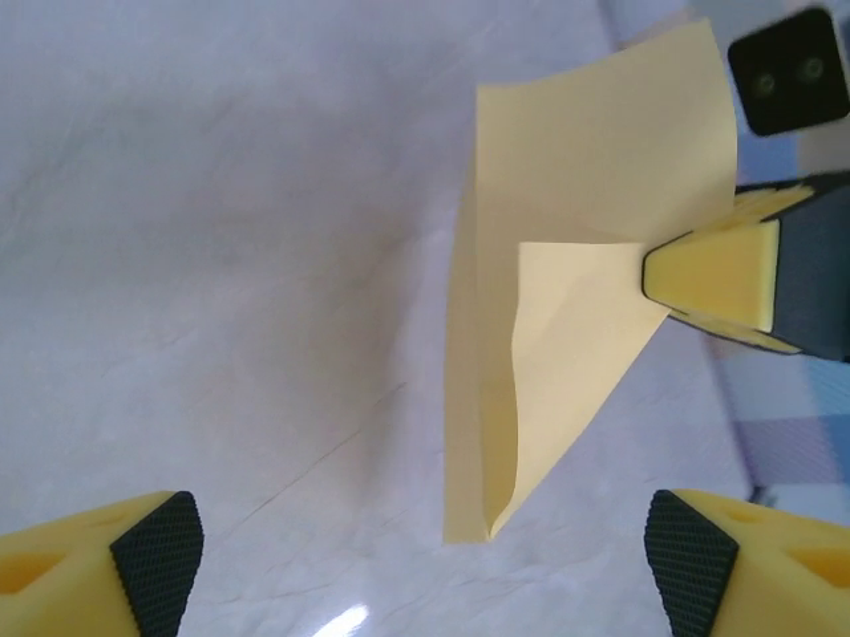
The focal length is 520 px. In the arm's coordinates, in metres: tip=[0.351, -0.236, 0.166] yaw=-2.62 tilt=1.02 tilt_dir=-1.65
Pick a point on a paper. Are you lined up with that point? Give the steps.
Paper: pixel (603, 159)
Where the gripper would land if lowered straight down: (156, 506)
Offset right in the picture ≈ 0.079 m
Offset up in the picture ≈ 0.109 m
Picture right, in the arm's axes = (cos(yaw), sin(yaw)) = (cos(-2.62), sin(-2.62)) = (-0.867, -0.498)
Picture up, in the arm's axes = (-sin(yaw), cos(yaw)) = (0.498, -0.867)
Move = offset right × picture right + offset up × picture up = 0.079 × (-0.867, -0.498) + 0.109 × (0.498, -0.867) = (-0.014, -0.134) m
New position = tip + move = (0.351, -0.236) + (-0.014, -0.134) = (0.337, -0.370) m
Length of the move = √((-0.014)² + (-0.134)²) = 0.135 m
Lined up (within 0.02 m)? 0.135 ≥ 0.02, so no
